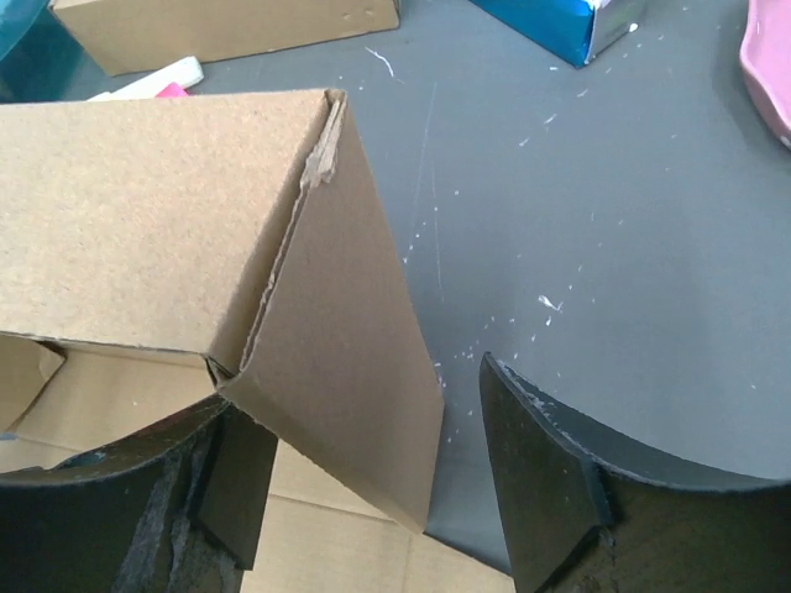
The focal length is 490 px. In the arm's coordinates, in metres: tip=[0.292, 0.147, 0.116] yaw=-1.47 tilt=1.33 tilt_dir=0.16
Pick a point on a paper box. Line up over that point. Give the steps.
Paper box: pixel (195, 243)
Going straight down, the gripper lands at: (383, 366)
Gap right in the picture ≈ -0.010 m
Gap up in the picture ≈ -0.005 m (measured in the arm's xy plane; from this camera angle, the point appears above the landing spot)
Picture right, in the arm's axes = (cos(yaw), sin(yaw)) = (cos(-1.47), sin(-1.47)) = (0.101, -0.995)
Picture up, in the arm's axes = (-sin(yaw), cos(yaw)) = (0.995, 0.101)
Move = gap right × picture right + gap up × picture up = -0.010 × (0.101, -0.995) + (-0.005) × (0.995, 0.101) = (-0.006, 0.009) m
Target = tip + move = (0.292, 0.147) + (-0.006, 0.009) = (0.286, 0.156) m
Distance to move = √((-0.006)² + 0.009²) = 0.011 m
Lined up before the move (within 0.02 m)? 0.011 < 0.02, so yes
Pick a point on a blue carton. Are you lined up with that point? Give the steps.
Blue carton: pixel (575, 30)
Going straight down, the gripper lands at: (383, 366)
Gap right in the picture ≈ 0.098 m
Gap up in the picture ≈ 0.226 m
Picture right, in the arm's axes = (cos(yaw), sin(yaw)) = (cos(-1.47), sin(-1.47)) = (0.101, -0.995)
Picture up, in the arm's axes = (-sin(yaw), cos(yaw)) = (0.995, 0.101)
Move = gap right × picture right + gap up × picture up = 0.098 × (0.101, -0.995) + 0.226 × (0.995, 0.101) = (0.235, -0.075) m
Target = tip + move = (0.292, 0.147) + (0.235, -0.075) = (0.527, 0.072) m
Distance to move = √(0.235² + (-0.075)²) = 0.247 m
Lined up (within 0.02 m)? 0.247 ≥ 0.02, so no
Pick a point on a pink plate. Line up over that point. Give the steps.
Pink plate: pixel (764, 54)
Going straight down, the gripper lands at: (383, 366)
Gap right in the picture ≈ 0.192 m
Gap up in the picture ≈ 0.190 m
Picture right, in the arm's axes = (cos(yaw), sin(yaw)) = (cos(-1.47), sin(-1.47)) = (0.101, -0.995)
Picture up, in the arm's axes = (-sin(yaw), cos(yaw)) = (0.995, 0.101)
Move = gap right × picture right + gap up × picture up = 0.192 × (0.101, -0.995) + 0.190 × (0.995, 0.101) = (0.208, -0.172) m
Target = tip + move = (0.292, 0.147) + (0.208, -0.172) = (0.500, -0.025) m
Distance to move = √(0.208² + (-0.172)²) = 0.270 m
Lined up before the move (within 0.02 m)? 0.270 ≥ 0.02, so no
